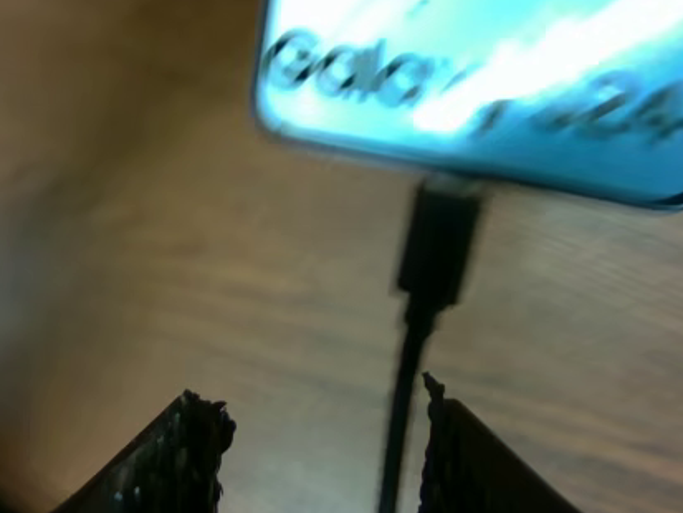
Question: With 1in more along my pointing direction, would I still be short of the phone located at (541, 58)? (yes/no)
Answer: No

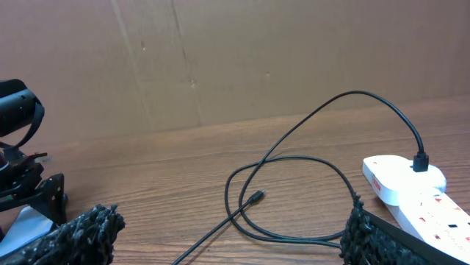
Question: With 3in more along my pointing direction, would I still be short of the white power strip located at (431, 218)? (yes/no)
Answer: Yes

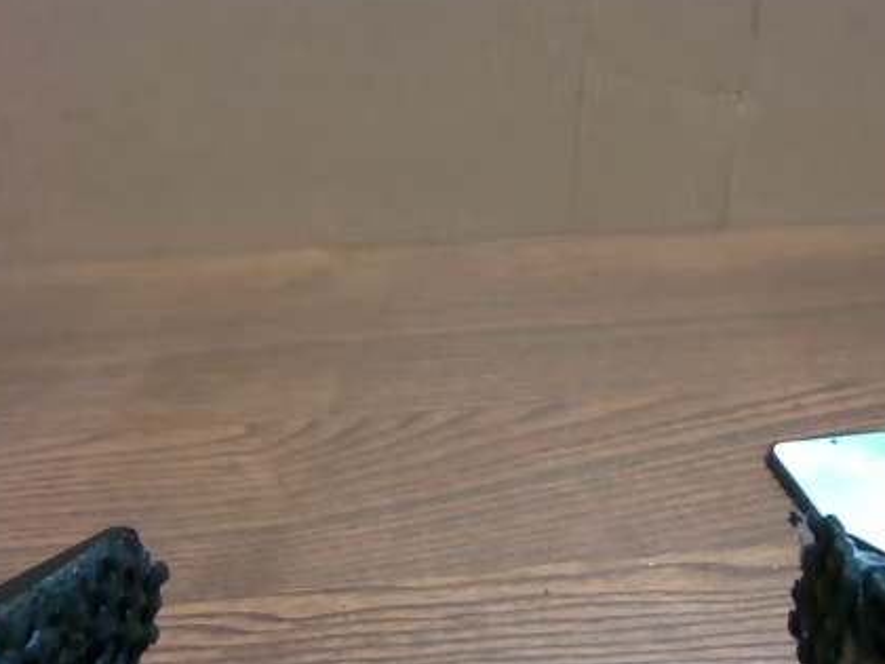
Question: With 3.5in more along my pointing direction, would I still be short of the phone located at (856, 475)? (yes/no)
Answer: Yes

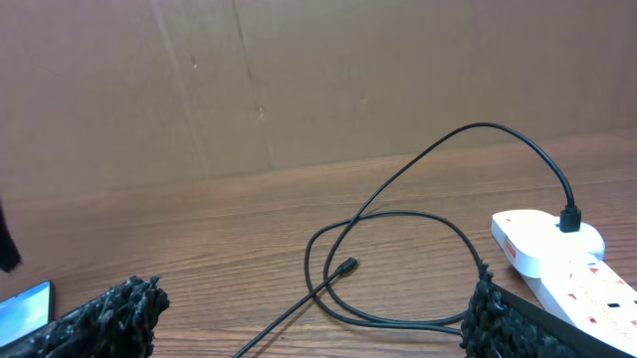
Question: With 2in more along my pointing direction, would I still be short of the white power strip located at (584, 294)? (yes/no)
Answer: Yes

